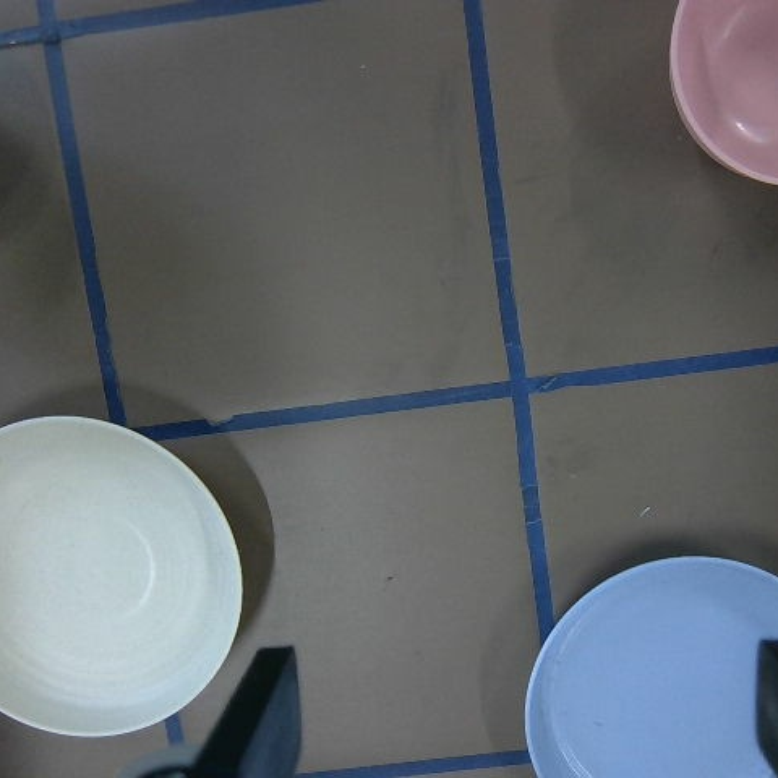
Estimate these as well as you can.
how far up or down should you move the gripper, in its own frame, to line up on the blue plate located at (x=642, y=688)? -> Down: 16.1 centimetres.
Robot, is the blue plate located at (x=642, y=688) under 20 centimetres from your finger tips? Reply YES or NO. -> NO.
